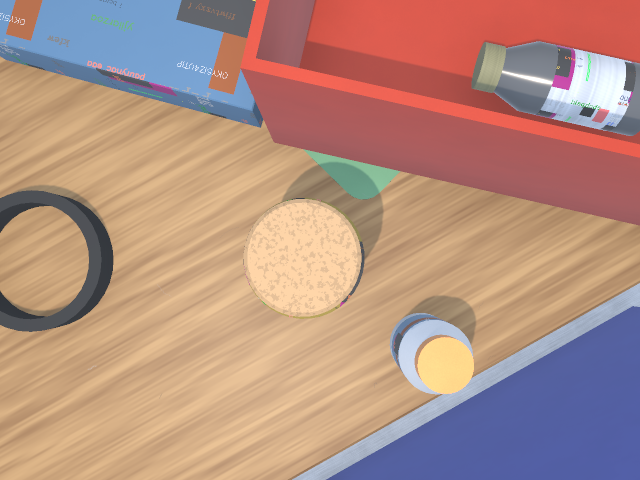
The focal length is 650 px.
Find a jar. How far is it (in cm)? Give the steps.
Pixel: (304, 258)
Endpoints: (304, 198), (304, 318)
Apparent size = 318 - 198 = 120 px
Actual size ≈ 5.7 cm
Depth = focal length * actual size / apparent size = 650 * 5.7 / 120 = 30.9 cm
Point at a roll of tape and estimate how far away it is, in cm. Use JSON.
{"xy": [96, 268], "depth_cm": 42.5}
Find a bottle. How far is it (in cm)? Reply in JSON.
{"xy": [563, 84], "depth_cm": 40.1}
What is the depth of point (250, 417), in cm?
44.3
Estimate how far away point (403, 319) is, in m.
0.438
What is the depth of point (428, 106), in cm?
27.8
